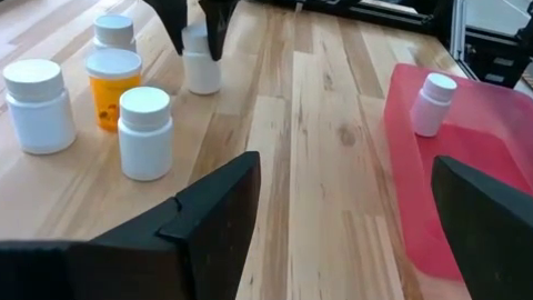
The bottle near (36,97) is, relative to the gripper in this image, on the left.
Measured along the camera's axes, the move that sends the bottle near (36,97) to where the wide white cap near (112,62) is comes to 1.3 in right, 1.3 in up and 1.8 in forward.
